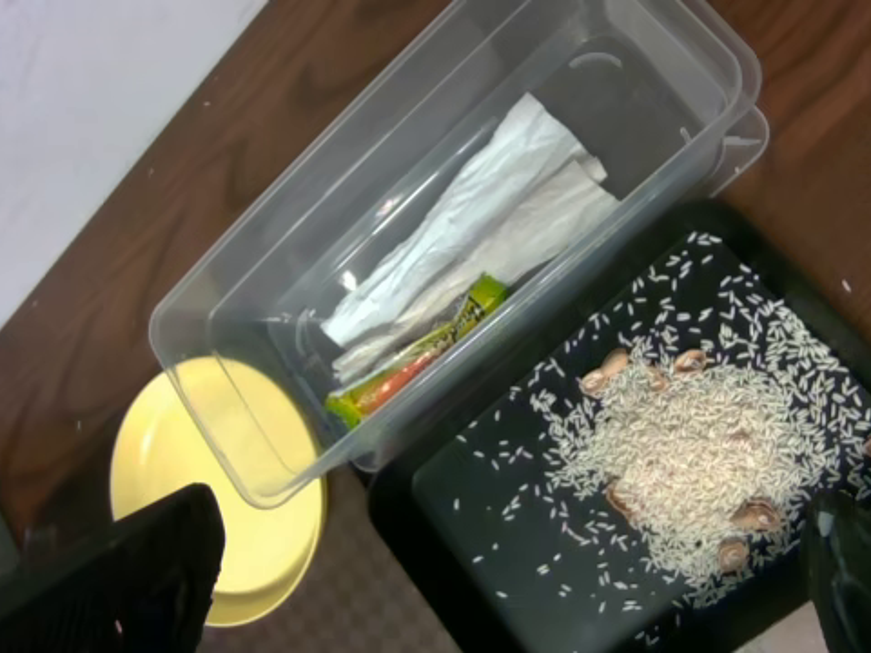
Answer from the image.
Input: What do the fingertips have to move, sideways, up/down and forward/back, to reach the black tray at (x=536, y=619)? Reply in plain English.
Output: Should be 1.8 centimeters right, 23.9 centimeters down and 17.7 centimeters forward.
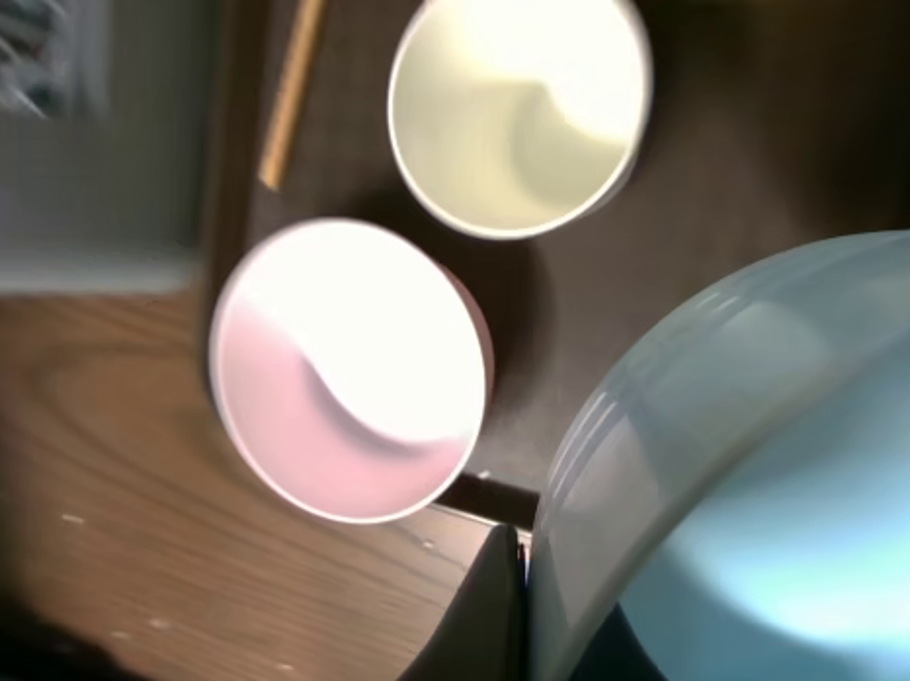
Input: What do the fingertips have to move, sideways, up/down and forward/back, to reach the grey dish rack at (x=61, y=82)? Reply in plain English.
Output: Should be 18.3 centimeters left, 6.3 centimeters up and 19.2 centimeters forward.
